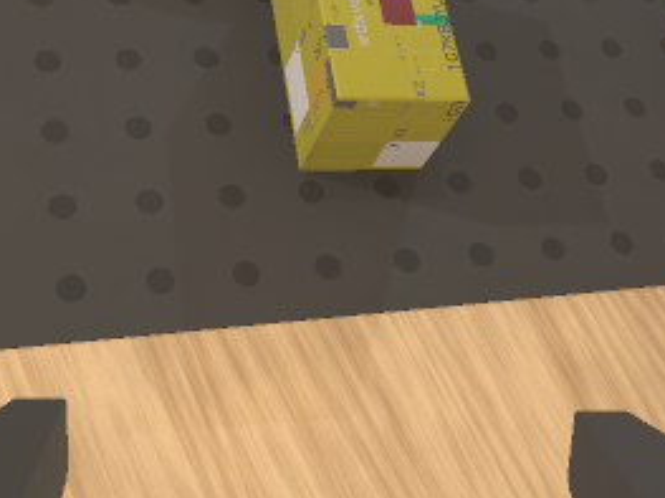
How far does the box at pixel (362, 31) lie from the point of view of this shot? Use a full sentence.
In camera coordinates, the box at pixel (362, 31) has a depth of 33.7 centimetres.
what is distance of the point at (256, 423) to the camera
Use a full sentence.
The distance from the camera to the point at (256, 423) is 32.4 centimetres.
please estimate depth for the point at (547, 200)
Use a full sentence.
The depth of the point at (547, 200) is 38.9 centimetres.
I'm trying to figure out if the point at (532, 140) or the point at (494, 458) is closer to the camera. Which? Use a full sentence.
Measured from the camera, the closer of the point at (532, 140) and the point at (494, 458) is the point at (494, 458).
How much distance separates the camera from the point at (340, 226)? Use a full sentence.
Relative to the camera, the point at (340, 226) sits at a depth of 36.0 centimetres.
